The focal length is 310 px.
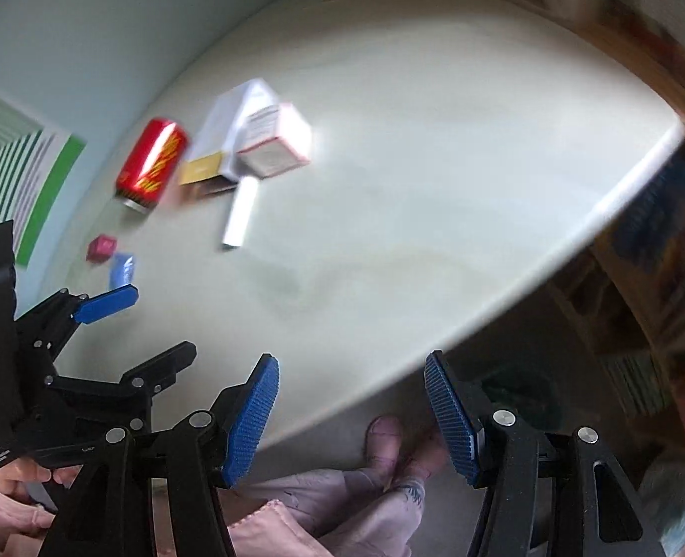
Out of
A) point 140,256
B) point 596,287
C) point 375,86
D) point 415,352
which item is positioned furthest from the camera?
point 596,287

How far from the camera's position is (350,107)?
0.766 ft

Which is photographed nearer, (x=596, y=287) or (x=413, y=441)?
(x=596, y=287)

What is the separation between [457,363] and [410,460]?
0.319m

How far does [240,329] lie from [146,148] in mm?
242

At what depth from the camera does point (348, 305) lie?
0.189m

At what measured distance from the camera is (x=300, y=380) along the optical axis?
0.189 m

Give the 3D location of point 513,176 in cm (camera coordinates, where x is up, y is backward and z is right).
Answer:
(6.6, -16.6, 10.9)

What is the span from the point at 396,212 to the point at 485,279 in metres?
0.071

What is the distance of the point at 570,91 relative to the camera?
0.158 meters

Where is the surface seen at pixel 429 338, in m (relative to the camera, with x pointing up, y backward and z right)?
(-0.034, -0.165, 0.049)

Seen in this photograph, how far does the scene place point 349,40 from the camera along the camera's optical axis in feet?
0.877

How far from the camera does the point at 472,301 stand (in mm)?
160

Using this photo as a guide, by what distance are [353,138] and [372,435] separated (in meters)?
0.832

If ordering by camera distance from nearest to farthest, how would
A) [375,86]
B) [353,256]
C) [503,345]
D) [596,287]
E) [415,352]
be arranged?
[415,352] < [353,256] < [375,86] < [596,287] < [503,345]

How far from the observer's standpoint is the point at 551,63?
0.169 m

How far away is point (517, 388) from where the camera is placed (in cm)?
64.0

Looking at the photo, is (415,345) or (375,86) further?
(375,86)

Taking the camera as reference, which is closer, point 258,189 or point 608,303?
point 258,189

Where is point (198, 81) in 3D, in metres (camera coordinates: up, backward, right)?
(0.334, -0.398, -0.246)

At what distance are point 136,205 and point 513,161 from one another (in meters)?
0.373

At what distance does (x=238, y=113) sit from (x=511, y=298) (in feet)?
0.872

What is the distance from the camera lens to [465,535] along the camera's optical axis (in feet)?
2.085
